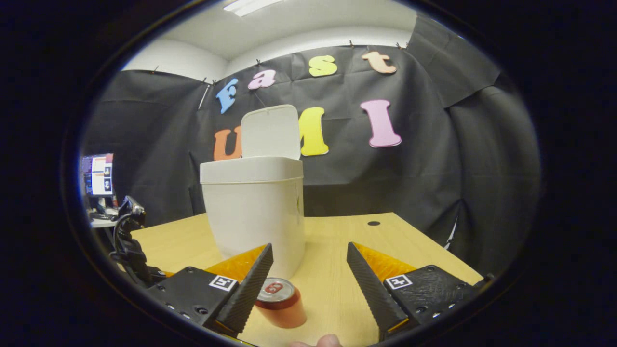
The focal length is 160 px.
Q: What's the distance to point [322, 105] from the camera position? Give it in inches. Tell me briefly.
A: The depth of point [322, 105] is 30.3 in.
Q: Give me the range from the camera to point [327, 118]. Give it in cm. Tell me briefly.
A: Relative to the camera, point [327, 118] sits at a depth of 76.1 cm.
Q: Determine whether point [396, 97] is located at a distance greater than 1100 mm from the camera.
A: No
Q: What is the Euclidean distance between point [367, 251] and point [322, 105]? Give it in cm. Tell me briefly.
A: The distance separating point [367, 251] and point [322, 105] is roughly 84.7 cm.
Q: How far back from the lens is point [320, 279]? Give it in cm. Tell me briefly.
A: From where the picture was taken, point [320, 279] is about 27.1 cm away.
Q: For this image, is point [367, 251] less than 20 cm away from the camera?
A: Yes
